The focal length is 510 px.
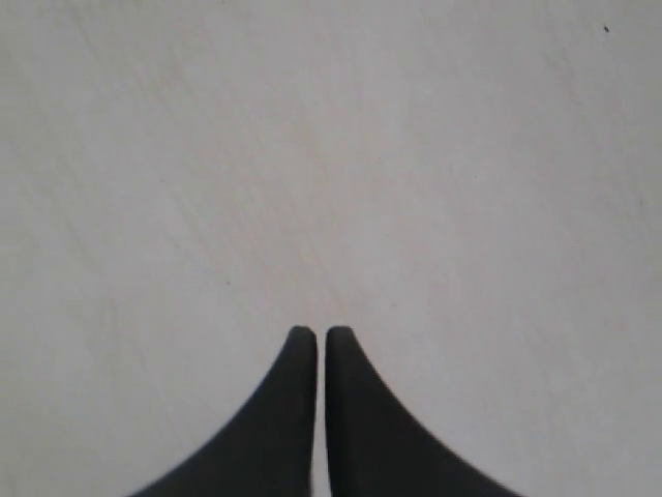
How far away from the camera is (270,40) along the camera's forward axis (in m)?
0.20

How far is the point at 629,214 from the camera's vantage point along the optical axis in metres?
0.23

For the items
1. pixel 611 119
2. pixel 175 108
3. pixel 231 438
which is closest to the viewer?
pixel 231 438

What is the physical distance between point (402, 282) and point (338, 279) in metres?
0.03

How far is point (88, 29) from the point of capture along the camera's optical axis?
0.18 meters

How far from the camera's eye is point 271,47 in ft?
0.64

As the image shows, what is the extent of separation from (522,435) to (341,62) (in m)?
0.19

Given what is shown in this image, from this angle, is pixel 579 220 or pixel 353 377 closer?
pixel 353 377

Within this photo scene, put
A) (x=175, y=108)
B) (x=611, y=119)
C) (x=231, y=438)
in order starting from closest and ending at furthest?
(x=231, y=438)
(x=175, y=108)
(x=611, y=119)

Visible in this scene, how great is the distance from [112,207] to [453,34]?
0.493 feet

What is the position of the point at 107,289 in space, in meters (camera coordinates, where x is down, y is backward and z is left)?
(0.024, -0.199, 0.086)

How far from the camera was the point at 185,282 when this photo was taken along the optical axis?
8.01 inches

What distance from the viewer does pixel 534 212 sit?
22.3cm

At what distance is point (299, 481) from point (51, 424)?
7.25 inches

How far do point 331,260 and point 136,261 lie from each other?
0.08 meters

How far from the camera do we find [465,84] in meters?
0.21

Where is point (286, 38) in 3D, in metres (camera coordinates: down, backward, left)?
(-0.072, -0.196, 0.017)

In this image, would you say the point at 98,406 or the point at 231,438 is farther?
the point at 98,406

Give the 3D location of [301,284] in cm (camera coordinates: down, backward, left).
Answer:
(2.4, -21.1, 1.1)

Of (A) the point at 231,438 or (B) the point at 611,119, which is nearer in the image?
(A) the point at 231,438

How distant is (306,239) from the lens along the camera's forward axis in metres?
0.21

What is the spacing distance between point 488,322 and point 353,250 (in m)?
0.07

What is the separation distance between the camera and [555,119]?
219 millimetres
